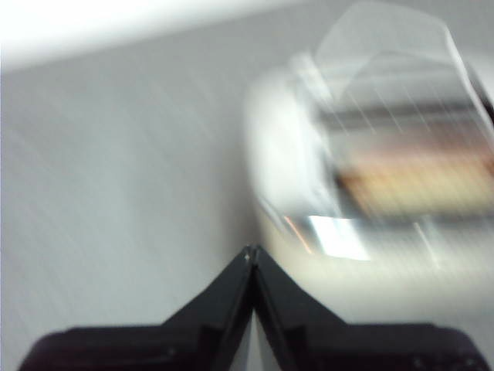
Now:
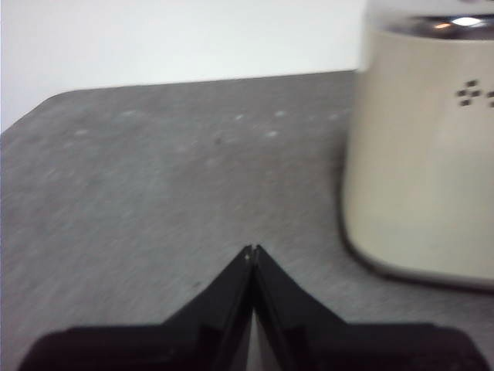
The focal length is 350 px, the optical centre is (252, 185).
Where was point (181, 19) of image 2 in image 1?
[108, 15]
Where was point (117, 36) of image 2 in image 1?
[45, 40]
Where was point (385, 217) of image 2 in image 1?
hidden
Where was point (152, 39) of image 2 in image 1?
[82, 37]
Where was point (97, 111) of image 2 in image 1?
[52, 129]
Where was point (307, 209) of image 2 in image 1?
hidden
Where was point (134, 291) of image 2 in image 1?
hidden
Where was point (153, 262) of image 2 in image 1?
[153, 317]
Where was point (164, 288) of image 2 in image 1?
hidden
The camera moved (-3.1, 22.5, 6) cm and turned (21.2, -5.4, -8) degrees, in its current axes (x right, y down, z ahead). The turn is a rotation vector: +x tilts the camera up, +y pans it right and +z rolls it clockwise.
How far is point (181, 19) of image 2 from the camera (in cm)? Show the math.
Same point in image 1: (108, 15)
Lens distortion: small
Without the rotation = (108, 15) rotated by (-21.2, 5.4, 8) degrees = (171, 145)
Shift in y = 145 - 19 = 126 px
Pixels from centre = 145 - 185 = -40 px
Depth = (focal length * move down - pixels from centre * move ahead) / shift = (350 * 22.5 - (-40) * 6) / 126 = (7875 - (-240)) / 126 = 8115 / 126 = 64.4 cm
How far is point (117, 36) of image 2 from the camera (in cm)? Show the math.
Same point in image 1: (45, 40)
Lens distortion: small
Without the rotation = (45, 40) rotated by (-21.2, 5.4, 8) degrees = (113, 159)
Shift in y = 159 - 36 = 123 px
Pixels from centre = 159 - 185 = -26 px
Depth = (focal length * move down - pixels from centre * move ahead) / shift = (350 * 22.5 - (-26) * 6) / 123 = (7875 - (-156)) / 123 = 8031 / 123 = 65.3 cm
